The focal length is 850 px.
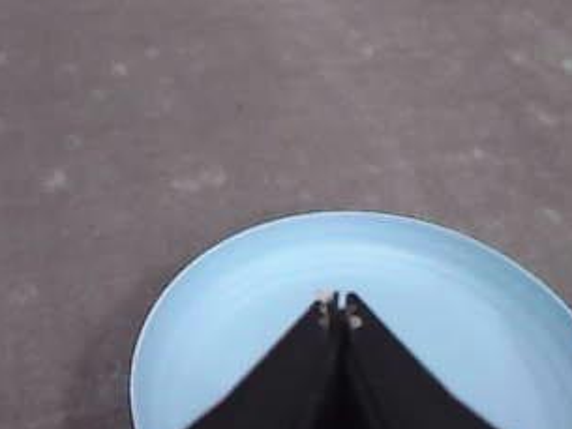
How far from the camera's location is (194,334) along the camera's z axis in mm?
387

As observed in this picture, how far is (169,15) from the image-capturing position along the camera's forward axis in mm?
639

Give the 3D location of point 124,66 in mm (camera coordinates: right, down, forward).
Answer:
(-108, -100, 574)

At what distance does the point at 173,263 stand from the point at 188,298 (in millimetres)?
46

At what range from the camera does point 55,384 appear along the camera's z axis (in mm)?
372

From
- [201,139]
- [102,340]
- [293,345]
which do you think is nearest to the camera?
[293,345]

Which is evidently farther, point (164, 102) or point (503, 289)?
point (164, 102)

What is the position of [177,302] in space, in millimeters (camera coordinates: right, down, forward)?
(-48, 39, 387)

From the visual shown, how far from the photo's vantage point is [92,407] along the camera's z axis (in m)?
0.365

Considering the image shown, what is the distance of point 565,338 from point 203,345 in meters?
0.166

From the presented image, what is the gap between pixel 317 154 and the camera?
516 mm

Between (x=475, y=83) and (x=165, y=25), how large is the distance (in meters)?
0.230

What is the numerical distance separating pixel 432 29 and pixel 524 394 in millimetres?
363

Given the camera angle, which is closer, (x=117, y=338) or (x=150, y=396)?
(x=150, y=396)

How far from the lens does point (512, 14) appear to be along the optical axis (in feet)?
2.297

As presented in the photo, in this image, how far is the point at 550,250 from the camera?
1.528 feet

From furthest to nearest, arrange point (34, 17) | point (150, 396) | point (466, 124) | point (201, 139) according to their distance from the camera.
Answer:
point (34, 17) > point (466, 124) > point (201, 139) > point (150, 396)

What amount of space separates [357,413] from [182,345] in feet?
0.933

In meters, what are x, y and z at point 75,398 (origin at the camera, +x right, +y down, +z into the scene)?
(-0.087, 0.076, 0.368)

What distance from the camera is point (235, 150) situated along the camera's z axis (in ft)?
1.681

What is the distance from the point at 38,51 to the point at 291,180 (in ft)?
0.690

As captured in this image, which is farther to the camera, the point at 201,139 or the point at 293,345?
the point at 201,139

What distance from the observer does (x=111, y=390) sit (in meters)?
0.372
